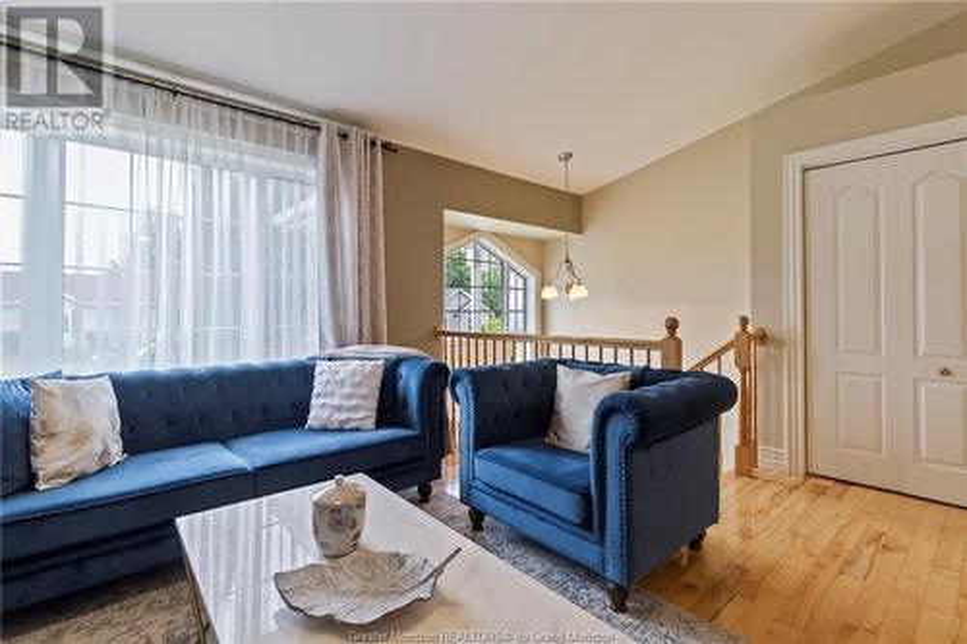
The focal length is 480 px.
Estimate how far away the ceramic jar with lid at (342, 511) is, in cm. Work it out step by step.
Opposite edges: (338, 474), (338, 557)
Real size ≈ 22.1 cm
Apparent size = 557 - 474 = 83 px
Depth = focal length * real size / apparent size = 480 * 22.1 / 83 = 127.8 cm
